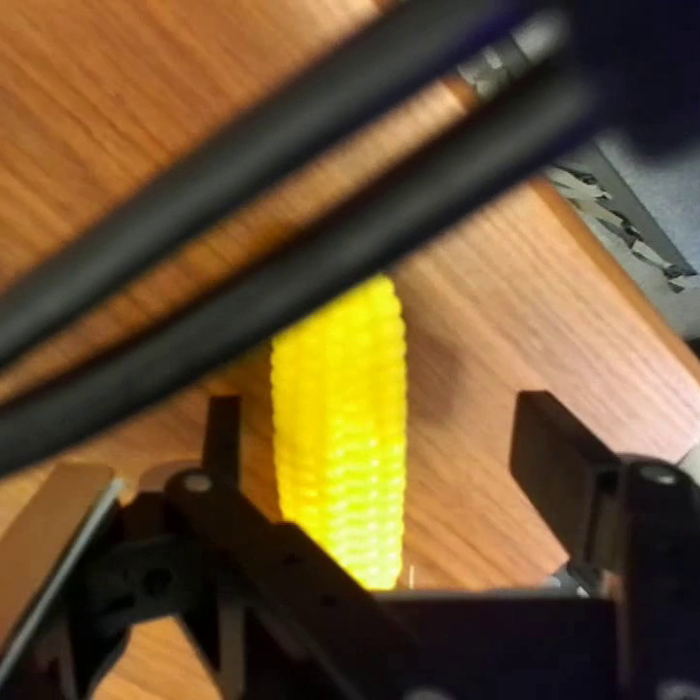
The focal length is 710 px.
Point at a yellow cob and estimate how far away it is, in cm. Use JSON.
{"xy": [338, 356], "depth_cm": 15.0}
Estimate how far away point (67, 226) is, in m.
0.161
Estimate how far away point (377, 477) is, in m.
0.156
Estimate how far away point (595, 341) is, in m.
0.198
